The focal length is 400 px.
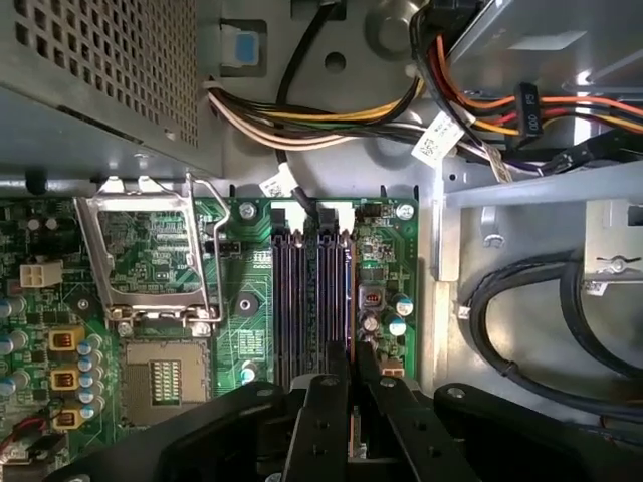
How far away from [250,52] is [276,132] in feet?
0.143

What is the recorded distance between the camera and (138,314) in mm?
178

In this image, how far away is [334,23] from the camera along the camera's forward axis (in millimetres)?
186

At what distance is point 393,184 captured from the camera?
0.633 ft

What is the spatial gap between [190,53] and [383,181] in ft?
0.327

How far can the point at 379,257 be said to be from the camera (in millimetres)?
185

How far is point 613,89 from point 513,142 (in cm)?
5.3

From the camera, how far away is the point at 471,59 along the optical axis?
138 millimetres

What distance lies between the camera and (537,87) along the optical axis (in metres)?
0.161

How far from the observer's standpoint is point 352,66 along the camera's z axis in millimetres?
188

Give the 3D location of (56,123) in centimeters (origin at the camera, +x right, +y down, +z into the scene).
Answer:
(-5.0, -2.3, 7.4)

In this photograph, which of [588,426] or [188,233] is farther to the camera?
[588,426]

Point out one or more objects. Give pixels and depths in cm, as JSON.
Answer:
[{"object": "green motherboard", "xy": [161, 260], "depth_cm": 18.2}]

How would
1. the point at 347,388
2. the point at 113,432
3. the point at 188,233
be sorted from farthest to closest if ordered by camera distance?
the point at 113,432, the point at 188,233, the point at 347,388

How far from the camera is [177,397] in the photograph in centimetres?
18.7

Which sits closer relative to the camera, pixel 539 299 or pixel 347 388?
pixel 347 388

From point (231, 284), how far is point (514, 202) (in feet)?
0.403

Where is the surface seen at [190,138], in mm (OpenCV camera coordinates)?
(-47, -38, 141)
